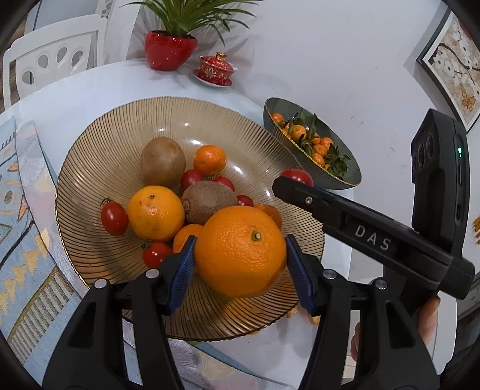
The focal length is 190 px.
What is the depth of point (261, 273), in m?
0.087
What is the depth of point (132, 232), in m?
0.159
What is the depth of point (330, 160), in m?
0.389
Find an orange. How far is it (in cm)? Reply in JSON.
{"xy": [240, 248], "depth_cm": 8.8}
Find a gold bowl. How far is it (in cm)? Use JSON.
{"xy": [100, 167], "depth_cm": 15.1}
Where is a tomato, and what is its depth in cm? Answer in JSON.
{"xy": [114, 217], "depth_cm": 13.2}
